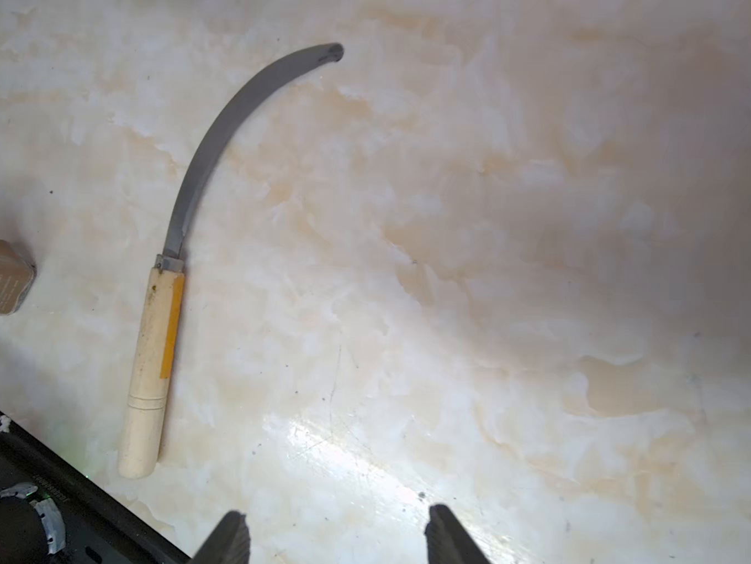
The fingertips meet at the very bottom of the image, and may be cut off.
[request] The pale wooden handle: nearer than 40 cm to the end effector's fingertips? Answer yes or no.
[reply] yes
